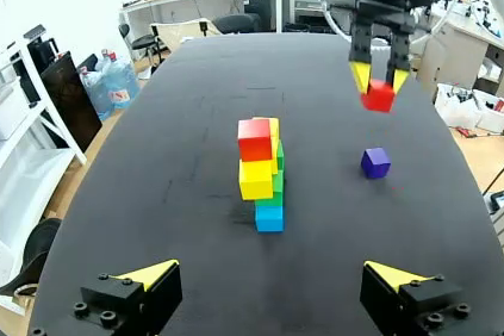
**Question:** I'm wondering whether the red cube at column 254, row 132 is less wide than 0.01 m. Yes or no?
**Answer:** No

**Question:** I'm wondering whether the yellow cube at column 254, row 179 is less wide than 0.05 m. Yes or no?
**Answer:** Yes

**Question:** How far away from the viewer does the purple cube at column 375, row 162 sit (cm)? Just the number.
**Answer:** 31.7

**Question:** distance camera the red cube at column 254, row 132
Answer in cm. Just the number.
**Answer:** 22.8

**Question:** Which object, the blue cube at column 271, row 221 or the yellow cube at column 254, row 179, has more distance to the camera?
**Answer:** blue cube

